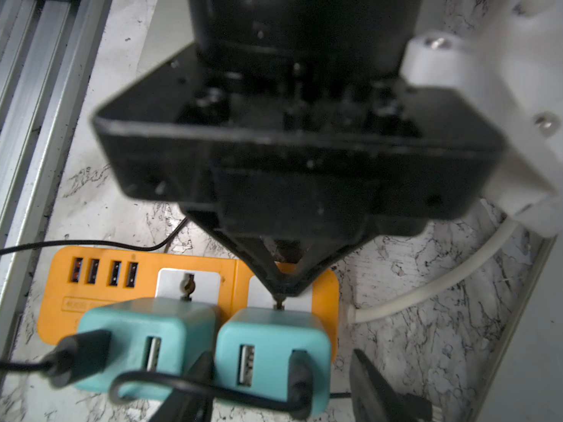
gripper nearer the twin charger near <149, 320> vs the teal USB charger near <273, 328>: The teal USB charger.
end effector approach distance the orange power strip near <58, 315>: 0.037 m.
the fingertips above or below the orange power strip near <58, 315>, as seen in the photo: Below.
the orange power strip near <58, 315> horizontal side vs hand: Left.
